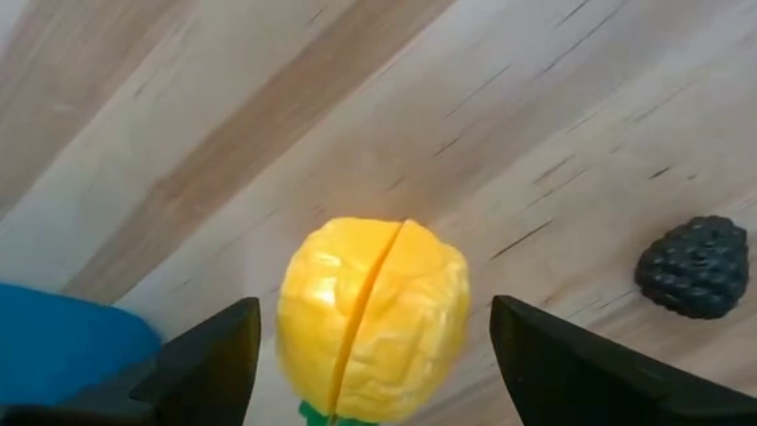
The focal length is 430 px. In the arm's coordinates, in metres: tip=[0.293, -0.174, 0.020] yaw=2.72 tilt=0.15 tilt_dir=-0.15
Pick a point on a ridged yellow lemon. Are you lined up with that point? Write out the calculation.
Ridged yellow lemon: pixel (370, 330)
Going straight down, the gripper lands at: (381, 313)
Gap right in the image: about -0.001 m
Gap up in the image: about 0.007 m, ignoring height (the point only appears below the landing spot because of the viewpoint)
Image right, in the arm's axes = (cos(yaw), sin(yaw)) = (cos(2.72), sin(2.72)) = (-0.912, 0.409)
Image up, in the arm's axes = (-sin(yaw), cos(yaw)) = (-0.409, -0.912)
Move = gap right * image right + gap up * image up = -0.001 * (-0.912, 0.409) + 0.007 * (-0.409, -0.912) = (-0.002, -0.007) m
New position = tip + move = (0.293, -0.174) + (-0.002, -0.007) = (0.291, -0.181) m
Length of the move = sqrt((-0.002)^2 + (-0.007)^2) = 0.007 m
Lined up (within 0.02 m)? 0.007 < 0.02, so yes
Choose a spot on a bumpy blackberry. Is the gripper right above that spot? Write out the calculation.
Bumpy blackberry: pixel (693, 266)
Going straight down, the gripper lands at: (381, 313)
Gap right in the image: about 0.078 m
Gap up in the image: about 0.011 m
Image right, in the arm's axes = (cos(yaw), sin(yaw)) = (cos(2.72), sin(2.72)) = (-0.912, 0.409)
Image up, in the arm's axes = (-sin(yaw), cos(yaw)) = (-0.409, -0.912)
Move = gap right * image right + gap up * image up = 0.078 * (-0.912, 0.409) + 0.011 * (-0.409, -0.912) = (-0.076, 0.022) m
New position = tip + move = (0.293, -0.174) + (-0.076, 0.022) = (0.217, -0.152) m
Length of the move = sqrt((-0.076)^2 + 0.022^2) = 0.079 m
Lined up (within 0.02 m)? 0.079 >= 0.02, so no
